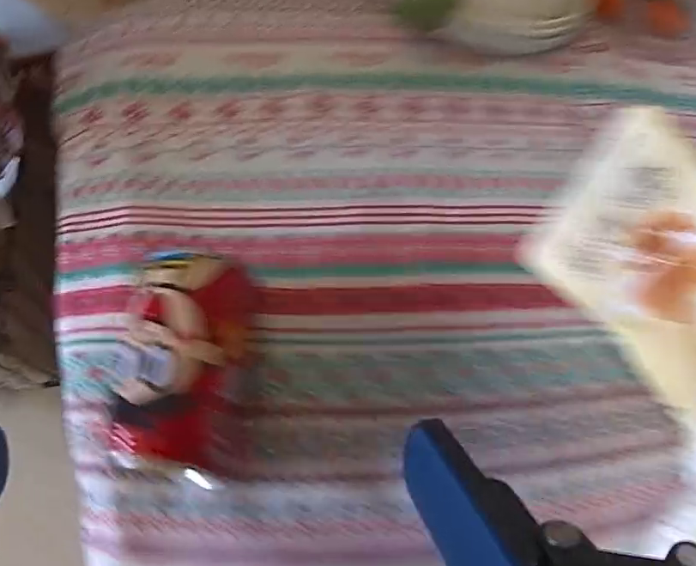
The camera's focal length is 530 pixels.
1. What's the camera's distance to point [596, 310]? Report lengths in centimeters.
22.1
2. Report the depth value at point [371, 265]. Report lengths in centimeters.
25.9
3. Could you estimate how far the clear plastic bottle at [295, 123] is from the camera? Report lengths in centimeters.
Not in frame
